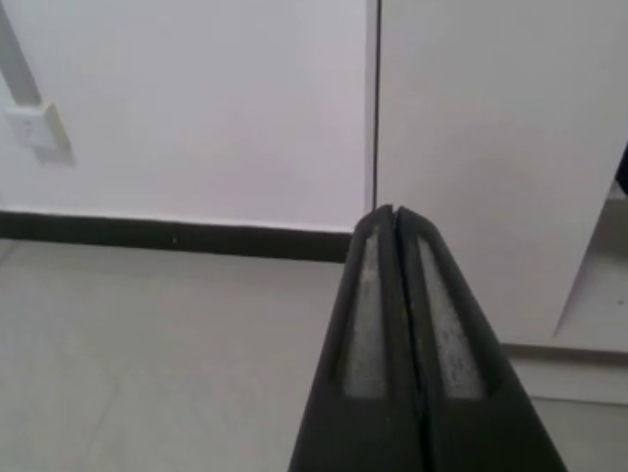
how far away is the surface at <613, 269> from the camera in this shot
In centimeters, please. 79.0 cm
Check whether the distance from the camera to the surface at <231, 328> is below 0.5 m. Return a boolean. false
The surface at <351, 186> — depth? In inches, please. 35.4 in
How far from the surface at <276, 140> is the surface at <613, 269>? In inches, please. 21.1 in
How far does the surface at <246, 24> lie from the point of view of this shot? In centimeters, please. 75.8 cm
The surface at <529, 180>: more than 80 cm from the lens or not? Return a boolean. false
